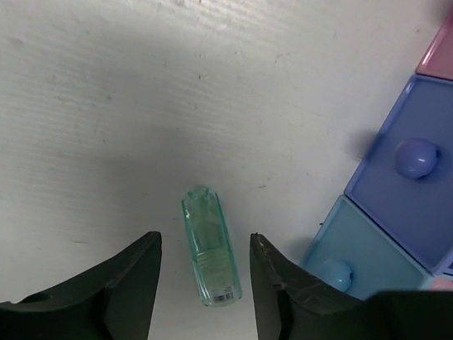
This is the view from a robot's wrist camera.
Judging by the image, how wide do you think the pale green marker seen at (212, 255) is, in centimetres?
2.4 cm.
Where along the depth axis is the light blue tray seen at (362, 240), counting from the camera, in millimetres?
172 mm.
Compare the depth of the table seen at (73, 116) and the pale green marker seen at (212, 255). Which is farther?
The pale green marker.
